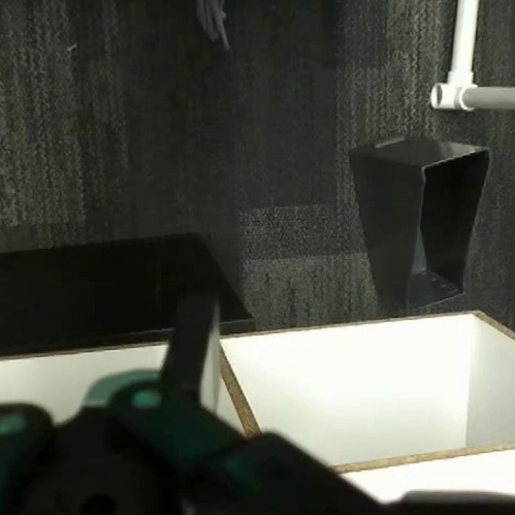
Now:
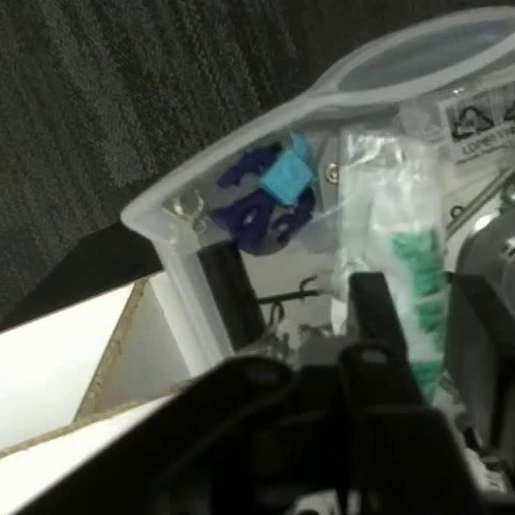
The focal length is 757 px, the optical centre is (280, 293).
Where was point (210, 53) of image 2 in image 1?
[50, 139]
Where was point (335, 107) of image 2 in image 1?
out of view
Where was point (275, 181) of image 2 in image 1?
out of view
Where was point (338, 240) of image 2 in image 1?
out of view
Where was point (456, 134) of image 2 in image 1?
hidden
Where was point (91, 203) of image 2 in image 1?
out of view
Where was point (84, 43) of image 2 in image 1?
out of view
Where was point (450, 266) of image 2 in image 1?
out of view
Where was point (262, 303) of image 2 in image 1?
out of view
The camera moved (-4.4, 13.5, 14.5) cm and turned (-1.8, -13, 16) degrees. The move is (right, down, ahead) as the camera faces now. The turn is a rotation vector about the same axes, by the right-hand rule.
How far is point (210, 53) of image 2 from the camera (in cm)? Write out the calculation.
Same point in image 1: (50, 139)
Lens distortion: small
Corrected for the turn = (50, 139) rotated by (1.8, 13, -16) degrees = (191, 166)
Parallax in y = 166 - 53 = 113 px
Pixels from centre = 166 - 293 = -127 px
Depth = (focal length * move down - pixels from centre * move ahead) / parallax = (757 * 13.5 - (-127) * 14.5) / 113 = (10219.5 - (-1841.5)) / 113 = 12061 / 113 = 106.7 cm
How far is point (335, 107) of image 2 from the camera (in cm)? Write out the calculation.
Same point in image 1: out of view, so can't triangulate
Depth ~ 19.0 cm
